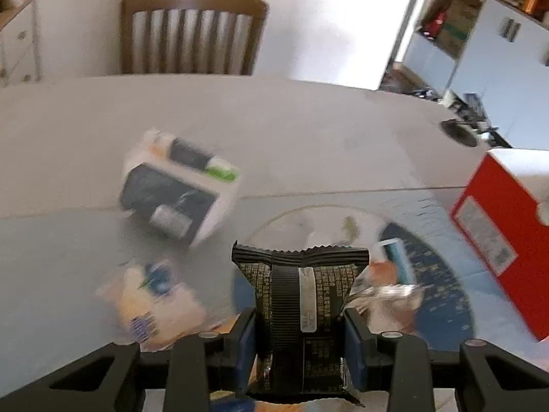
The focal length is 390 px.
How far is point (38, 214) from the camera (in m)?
0.32
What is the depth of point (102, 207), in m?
0.35
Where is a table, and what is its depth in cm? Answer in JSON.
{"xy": [293, 129], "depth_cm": 52.8}
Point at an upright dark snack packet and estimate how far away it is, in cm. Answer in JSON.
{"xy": [300, 309], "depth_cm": 12.9}
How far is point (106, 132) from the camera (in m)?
0.43
